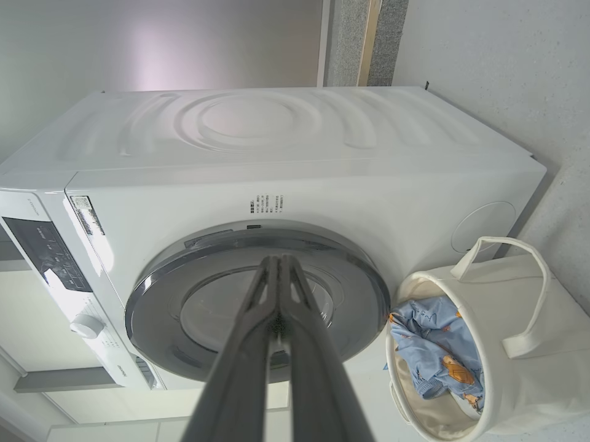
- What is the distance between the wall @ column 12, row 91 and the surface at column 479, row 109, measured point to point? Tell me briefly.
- Around 1552 millimeters.
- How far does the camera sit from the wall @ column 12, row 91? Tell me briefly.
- Around 1072 millimeters.
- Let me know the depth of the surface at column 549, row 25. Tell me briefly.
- It's about 482 millimeters away.
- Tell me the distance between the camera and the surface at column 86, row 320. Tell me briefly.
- Roughly 606 millimeters.
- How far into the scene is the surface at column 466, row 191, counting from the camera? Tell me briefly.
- Approximately 486 millimeters.
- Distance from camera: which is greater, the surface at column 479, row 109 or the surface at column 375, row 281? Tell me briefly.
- The more distant is the surface at column 479, row 109.
